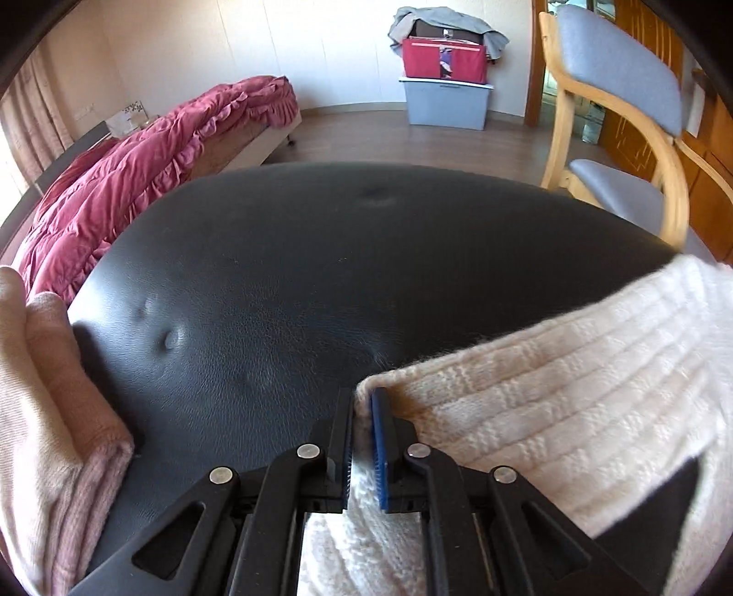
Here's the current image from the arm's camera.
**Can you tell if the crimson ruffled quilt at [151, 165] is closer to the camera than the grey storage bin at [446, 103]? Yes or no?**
yes

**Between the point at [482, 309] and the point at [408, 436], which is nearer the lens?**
point at [408, 436]

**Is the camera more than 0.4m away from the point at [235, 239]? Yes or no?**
no

